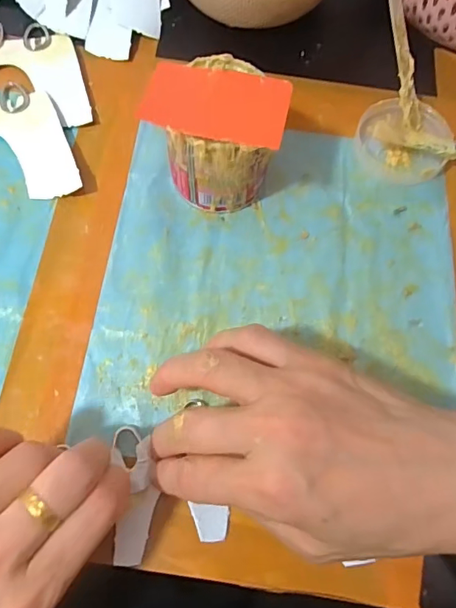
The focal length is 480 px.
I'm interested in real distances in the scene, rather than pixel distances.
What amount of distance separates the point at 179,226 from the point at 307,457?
0.177 meters

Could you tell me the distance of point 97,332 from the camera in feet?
0.948

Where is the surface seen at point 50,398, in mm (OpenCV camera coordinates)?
(-101, 53, 273)

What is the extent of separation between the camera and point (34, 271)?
0.979ft

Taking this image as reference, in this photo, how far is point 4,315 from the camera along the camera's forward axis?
28.7 centimetres

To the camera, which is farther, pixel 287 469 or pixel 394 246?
pixel 394 246

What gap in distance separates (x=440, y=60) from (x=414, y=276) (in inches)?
7.38

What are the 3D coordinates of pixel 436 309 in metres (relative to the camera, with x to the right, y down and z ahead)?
(0.131, 0.003, 0.300)

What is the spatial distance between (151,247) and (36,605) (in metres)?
0.195

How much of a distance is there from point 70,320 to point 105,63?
208 mm

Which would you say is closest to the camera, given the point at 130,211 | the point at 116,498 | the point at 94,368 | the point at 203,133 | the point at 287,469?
the point at 287,469

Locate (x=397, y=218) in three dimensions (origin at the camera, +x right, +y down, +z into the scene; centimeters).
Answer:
(11.5, -5.9, 32.2)

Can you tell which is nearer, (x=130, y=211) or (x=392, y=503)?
(x=392, y=503)

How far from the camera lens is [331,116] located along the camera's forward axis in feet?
1.130

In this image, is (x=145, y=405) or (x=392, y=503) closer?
(x=392, y=503)

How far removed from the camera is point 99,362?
0.927 feet

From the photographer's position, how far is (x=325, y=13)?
1.336ft

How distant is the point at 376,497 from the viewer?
0.194 metres

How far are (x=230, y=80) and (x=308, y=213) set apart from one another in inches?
4.00

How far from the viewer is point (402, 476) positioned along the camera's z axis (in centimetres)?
19.7

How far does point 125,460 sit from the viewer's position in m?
0.263

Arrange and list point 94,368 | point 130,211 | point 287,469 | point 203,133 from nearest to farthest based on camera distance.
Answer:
point 287,469 → point 203,133 → point 94,368 → point 130,211

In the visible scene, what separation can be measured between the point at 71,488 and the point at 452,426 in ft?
0.535
